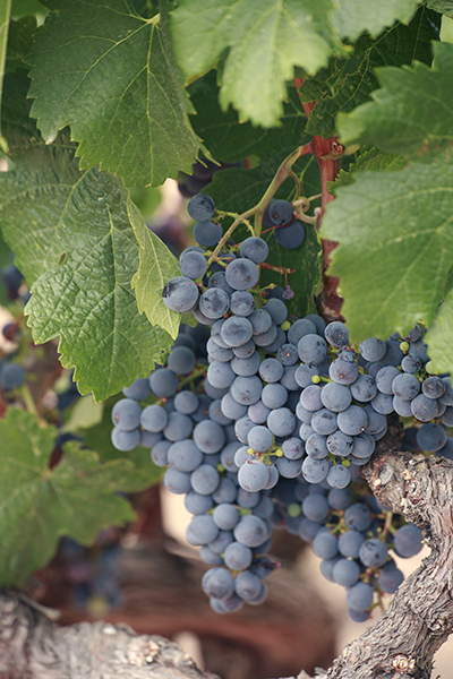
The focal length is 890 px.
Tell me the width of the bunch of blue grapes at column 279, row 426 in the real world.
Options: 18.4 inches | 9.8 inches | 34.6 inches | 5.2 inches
5.2 inches
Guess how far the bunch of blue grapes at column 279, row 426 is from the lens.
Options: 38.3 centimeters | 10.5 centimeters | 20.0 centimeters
38.3 centimeters
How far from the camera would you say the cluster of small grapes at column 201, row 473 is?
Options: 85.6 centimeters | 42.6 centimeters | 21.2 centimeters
42.6 centimeters
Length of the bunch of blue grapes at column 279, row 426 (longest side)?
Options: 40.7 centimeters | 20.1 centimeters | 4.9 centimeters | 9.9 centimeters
20.1 centimeters
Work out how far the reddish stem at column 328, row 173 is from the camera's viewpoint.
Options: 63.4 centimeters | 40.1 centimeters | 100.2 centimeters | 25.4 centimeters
40.1 centimeters
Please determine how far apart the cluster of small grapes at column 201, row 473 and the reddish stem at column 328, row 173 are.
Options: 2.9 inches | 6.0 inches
6.0 inches
